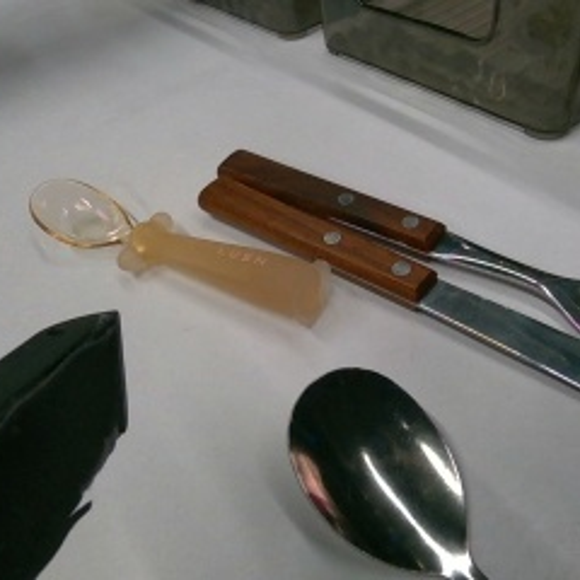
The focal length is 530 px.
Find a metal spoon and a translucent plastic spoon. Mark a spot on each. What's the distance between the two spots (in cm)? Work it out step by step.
Metal spoon: pixel (368, 453), depth: about 12.1 cm
Translucent plastic spoon: pixel (281, 283), depth: about 16.4 cm
Offset in the image plane: about 4.6 cm
Depth offset = 16.4 - 12.1 = 4.3 cm
Total distance = sqrt(offset in the image plane^2 + depth offset^2) = sqrt(4.6^2 + 4.3^2) = 6.3 cm
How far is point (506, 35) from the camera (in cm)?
19.9
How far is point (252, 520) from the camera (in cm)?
12.9
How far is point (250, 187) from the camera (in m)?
0.203
